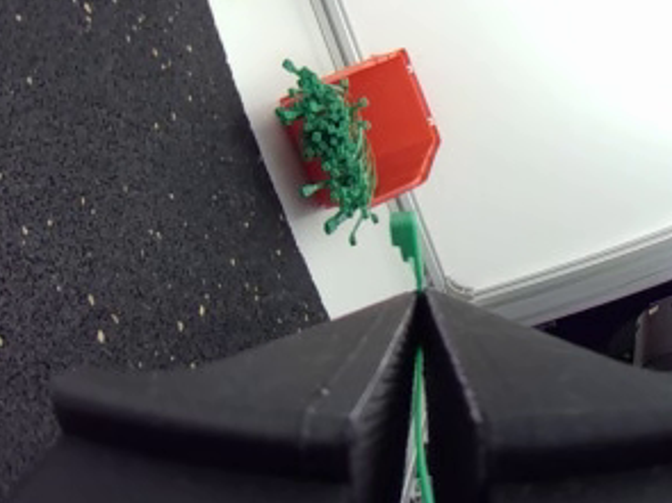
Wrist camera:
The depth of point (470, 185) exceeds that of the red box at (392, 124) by 13.5 cm.
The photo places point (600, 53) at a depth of 67.2 cm.
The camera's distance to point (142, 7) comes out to 34.5 cm.
